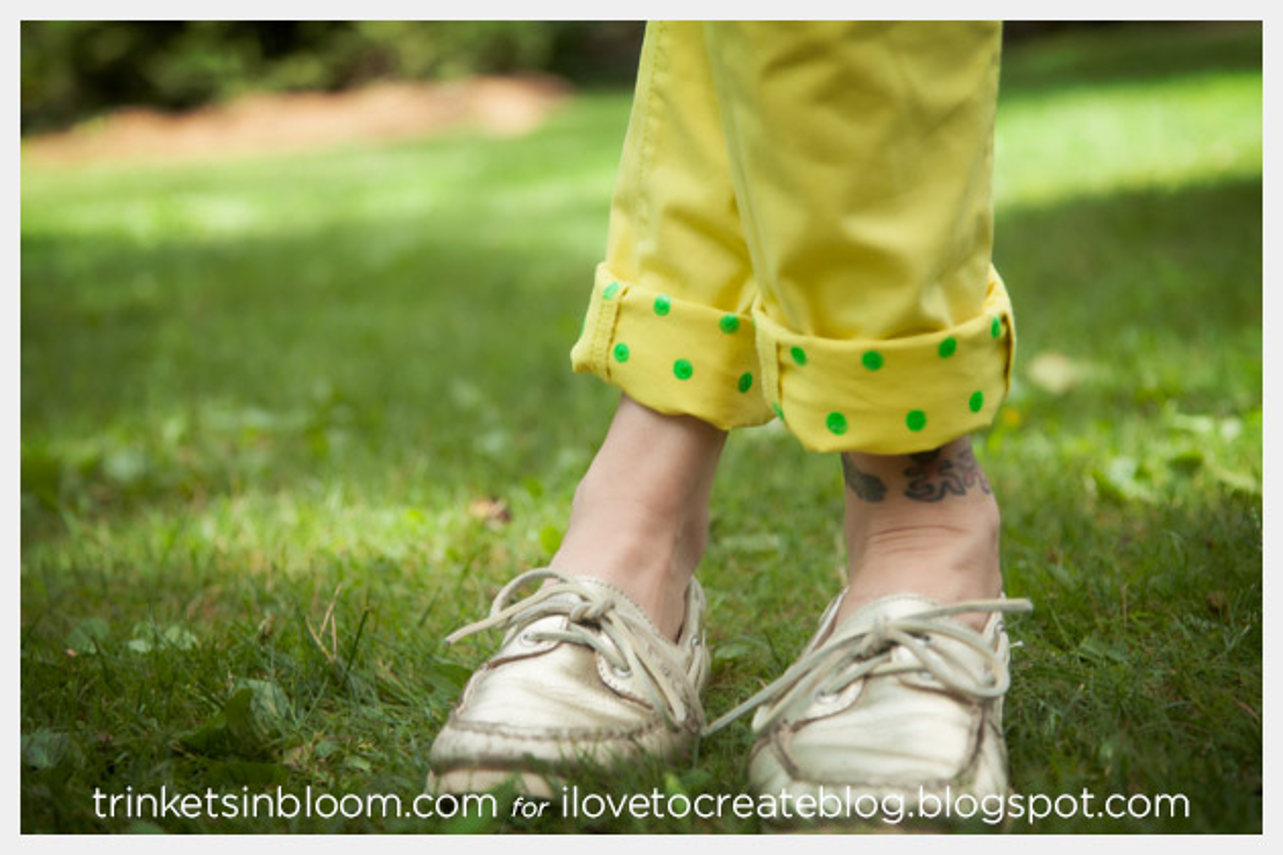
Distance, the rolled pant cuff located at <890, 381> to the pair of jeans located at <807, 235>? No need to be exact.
My estimate is 73 mm.
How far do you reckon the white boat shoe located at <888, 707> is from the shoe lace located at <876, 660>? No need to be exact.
I'd say 24 mm.
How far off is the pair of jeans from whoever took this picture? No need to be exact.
It's roughly 718 mm from the lens.
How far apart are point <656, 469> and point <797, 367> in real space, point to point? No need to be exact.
They're about 118 mm apart.
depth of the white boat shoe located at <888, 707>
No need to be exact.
Depth: 759 mm.
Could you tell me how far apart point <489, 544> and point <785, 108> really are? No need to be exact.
461 mm
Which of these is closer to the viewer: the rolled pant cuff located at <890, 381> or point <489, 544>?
The rolled pant cuff located at <890, 381> is closer.
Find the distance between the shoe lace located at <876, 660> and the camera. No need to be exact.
The depth is 775 mm.
